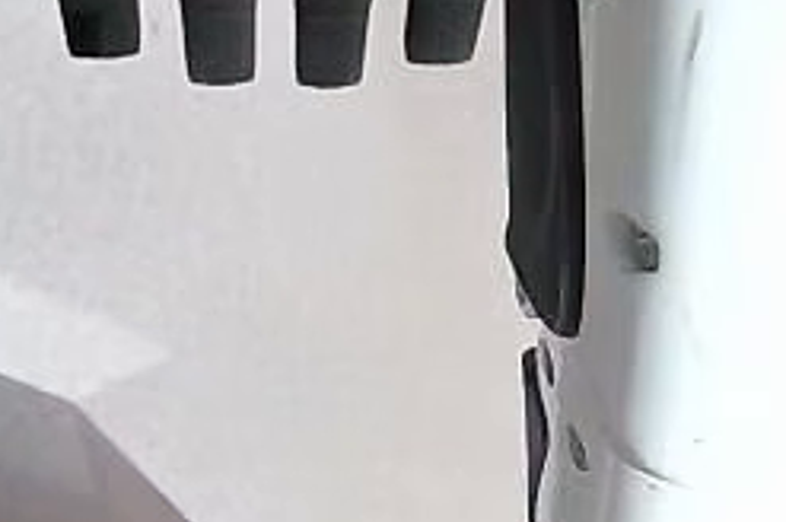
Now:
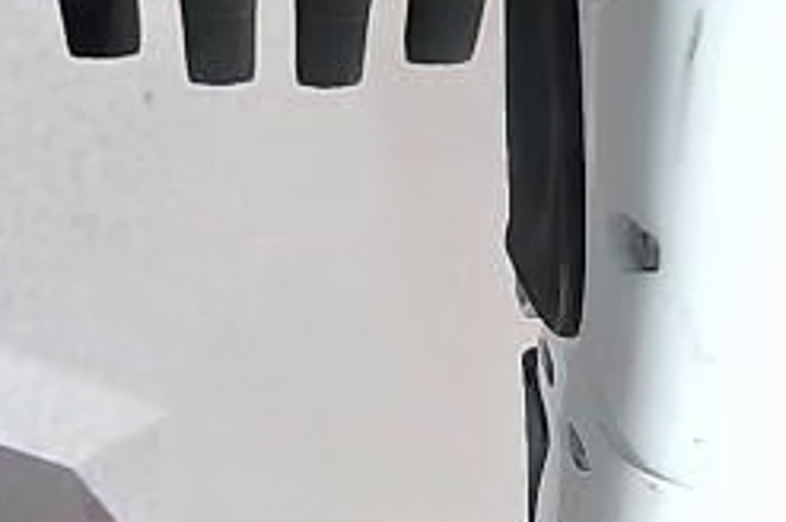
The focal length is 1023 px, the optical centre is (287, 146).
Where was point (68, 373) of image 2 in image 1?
[69, 304]
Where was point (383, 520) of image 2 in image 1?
[387, 472]
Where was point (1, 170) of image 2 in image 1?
[4, 90]
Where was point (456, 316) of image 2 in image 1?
[463, 268]
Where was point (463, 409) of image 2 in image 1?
[468, 362]
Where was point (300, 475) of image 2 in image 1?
[304, 422]
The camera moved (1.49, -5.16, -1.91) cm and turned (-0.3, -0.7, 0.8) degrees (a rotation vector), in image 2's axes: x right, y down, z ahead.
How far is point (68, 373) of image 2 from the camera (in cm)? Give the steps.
Same point in image 1: (69, 304)
Lens distortion: small
Corrected for the turn = (69, 304) rotated by (0.3, 0.7, -0.8) degrees = (84, 301)
Shift in y = 301 - 373 = -72 px
Pixels from centre = 301 - 146 = 155 px
Depth = (focal length * move down - pixels from centre * move ahead) / shift = (1023 * (-5.16) - 155 * (-1.91)) / (-72) = (-5278.68 - (-296.05)) / (-72) = -4982.63 / (-72) = 69.2 cm
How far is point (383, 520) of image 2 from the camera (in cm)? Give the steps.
Same point in image 1: (387, 472)
Lens distortion: small
Corrected for the turn = (387, 472) rotated by (0.3, 0.7, -0.8) degrees = (404, 465)
Shift in y = 465 - 520 = -55 px
Pixels from centre = 465 - 146 = 319 px
Depth = (focal length * move down - pixels from centre * move ahead) / shift = (1023 * (-5.16) - 319 * (-1.91)) / (-55) = (-5278.68 - (-609.29)) / (-55) = -4669.39 / (-55) = 84.9 cm
